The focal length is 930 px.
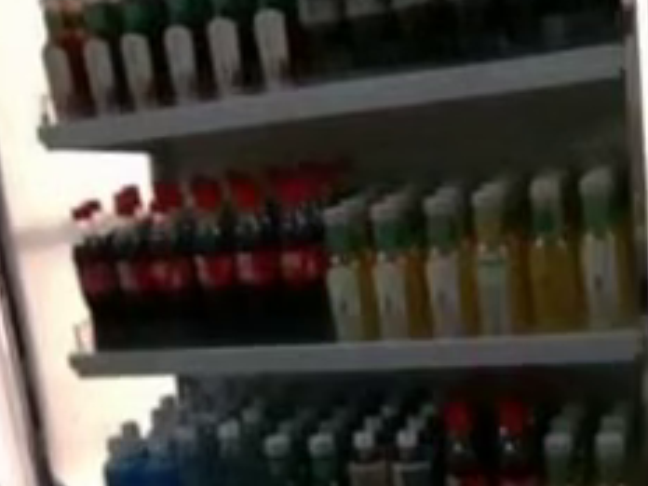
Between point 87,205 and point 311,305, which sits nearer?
point 311,305

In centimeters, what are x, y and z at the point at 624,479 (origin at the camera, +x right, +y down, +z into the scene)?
(40.2, 31.4, 118.1)

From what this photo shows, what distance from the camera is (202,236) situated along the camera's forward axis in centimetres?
139.9

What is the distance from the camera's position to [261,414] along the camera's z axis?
1.50m

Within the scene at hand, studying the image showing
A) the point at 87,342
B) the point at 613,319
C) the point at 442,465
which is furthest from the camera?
the point at 87,342

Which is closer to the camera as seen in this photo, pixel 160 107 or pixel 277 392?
pixel 160 107

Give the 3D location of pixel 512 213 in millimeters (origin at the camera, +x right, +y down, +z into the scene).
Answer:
(258, -39, 1257)

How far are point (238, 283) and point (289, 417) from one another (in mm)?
269

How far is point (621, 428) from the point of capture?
3.992 feet

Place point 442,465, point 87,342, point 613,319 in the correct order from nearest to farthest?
point 613,319 → point 442,465 → point 87,342

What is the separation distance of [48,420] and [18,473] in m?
0.20

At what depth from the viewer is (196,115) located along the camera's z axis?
1.37 metres

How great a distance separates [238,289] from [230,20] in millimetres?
378

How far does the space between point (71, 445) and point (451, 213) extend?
1503mm

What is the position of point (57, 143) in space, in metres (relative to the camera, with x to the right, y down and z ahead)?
(-0.407, -0.147, 1.501)

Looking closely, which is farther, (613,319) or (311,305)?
(311,305)

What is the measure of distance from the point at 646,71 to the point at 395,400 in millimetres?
686

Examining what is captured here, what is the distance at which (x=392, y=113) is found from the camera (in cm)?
158.5

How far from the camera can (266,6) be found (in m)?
1.35

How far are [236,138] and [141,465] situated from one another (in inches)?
23.58

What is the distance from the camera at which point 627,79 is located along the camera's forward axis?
3.505 ft

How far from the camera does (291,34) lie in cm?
134.4

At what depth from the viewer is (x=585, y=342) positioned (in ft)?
3.84
